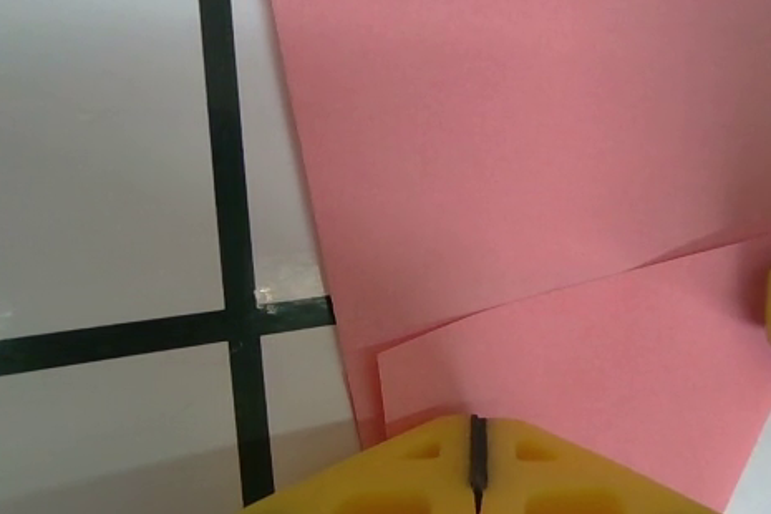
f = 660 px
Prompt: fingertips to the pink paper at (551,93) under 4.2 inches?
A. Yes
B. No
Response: A.

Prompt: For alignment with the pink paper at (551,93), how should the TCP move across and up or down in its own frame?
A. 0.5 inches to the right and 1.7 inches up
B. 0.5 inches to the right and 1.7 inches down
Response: A.

